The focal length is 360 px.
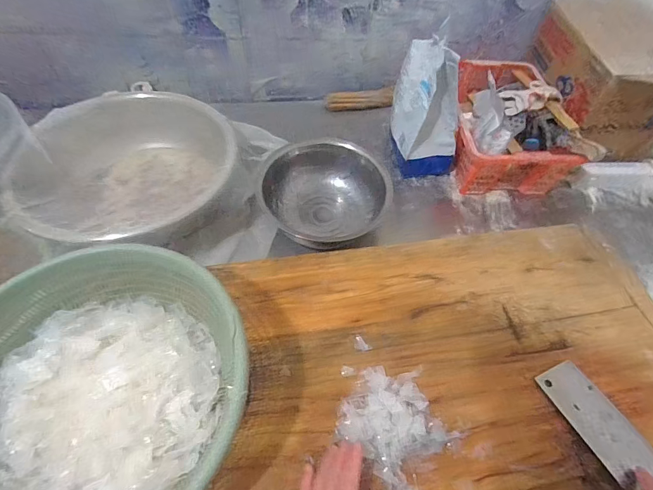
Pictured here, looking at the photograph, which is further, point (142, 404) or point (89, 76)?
point (89, 76)

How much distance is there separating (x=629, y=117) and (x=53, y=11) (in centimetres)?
125.5

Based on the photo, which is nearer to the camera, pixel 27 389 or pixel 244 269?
pixel 27 389

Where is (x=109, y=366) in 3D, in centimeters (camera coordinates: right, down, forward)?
(-25.7, 14.4, 42.3)

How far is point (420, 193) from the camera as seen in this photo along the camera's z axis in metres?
0.813

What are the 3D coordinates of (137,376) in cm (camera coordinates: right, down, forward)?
(-22.5, 15.7, 42.4)

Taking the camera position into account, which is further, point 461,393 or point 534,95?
point 534,95

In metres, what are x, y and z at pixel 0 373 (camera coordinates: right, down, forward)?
(-0.372, 0.147, 0.408)

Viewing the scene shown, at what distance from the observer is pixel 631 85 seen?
2.235 feet

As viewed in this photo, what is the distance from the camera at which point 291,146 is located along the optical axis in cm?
72.8

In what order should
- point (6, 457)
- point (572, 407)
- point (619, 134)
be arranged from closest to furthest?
point (6, 457), point (572, 407), point (619, 134)

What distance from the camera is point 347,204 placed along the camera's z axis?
0.769m

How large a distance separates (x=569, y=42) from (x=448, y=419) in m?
0.835

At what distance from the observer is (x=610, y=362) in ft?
1.740

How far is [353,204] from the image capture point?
2.518 feet

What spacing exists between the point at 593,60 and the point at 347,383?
2.620ft

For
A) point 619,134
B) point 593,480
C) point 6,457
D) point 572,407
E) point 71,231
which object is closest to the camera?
point 6,457

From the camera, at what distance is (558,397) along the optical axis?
0.493m

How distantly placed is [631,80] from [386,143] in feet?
1.597

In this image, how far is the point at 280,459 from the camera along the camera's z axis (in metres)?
0.438

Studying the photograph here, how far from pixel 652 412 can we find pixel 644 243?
43.2cm

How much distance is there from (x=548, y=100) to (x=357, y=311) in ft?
2.166

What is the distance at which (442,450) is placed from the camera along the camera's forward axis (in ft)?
1.494
